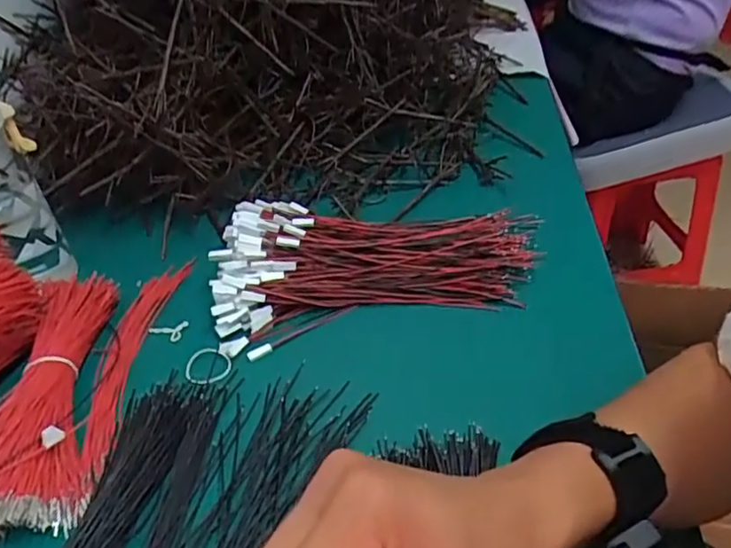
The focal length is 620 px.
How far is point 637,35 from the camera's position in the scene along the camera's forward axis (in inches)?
52.91

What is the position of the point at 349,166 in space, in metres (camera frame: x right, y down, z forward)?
(-0.017, -0.115, 0.659)

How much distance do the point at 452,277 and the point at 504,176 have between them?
0.183 meters

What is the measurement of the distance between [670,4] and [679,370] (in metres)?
1.282

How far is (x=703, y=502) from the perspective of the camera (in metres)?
0.336

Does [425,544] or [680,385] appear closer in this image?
[425,544]

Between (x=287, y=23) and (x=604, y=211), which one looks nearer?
(x=287, y=23)

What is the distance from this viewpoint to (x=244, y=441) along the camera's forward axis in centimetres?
42.2

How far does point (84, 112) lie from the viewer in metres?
0.555

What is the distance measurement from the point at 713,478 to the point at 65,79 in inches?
22.89

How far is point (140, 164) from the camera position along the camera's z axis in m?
0.570

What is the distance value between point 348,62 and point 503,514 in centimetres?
49.4

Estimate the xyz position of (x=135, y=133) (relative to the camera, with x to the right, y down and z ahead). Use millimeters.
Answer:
(-207, -126, 548)

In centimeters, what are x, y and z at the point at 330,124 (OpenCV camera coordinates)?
(-3.7, -15.8, 65.3)

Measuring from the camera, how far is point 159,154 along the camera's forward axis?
569 millimetres

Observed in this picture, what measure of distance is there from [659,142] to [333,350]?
1001 millimetres

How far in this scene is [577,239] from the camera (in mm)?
558

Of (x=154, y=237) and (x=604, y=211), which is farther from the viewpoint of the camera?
(x=604, y=211)

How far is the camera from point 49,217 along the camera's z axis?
0.539m

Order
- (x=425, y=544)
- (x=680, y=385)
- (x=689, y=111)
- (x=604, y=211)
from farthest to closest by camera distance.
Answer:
1. (x=689, y=111)
2. (x=604, y=211)
3. (x=680, y=385)
4. (x=425, y=544)

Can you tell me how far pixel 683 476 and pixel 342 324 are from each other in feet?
0.890

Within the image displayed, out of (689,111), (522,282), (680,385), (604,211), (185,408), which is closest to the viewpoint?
(680,385)

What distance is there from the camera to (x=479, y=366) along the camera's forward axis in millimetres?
516
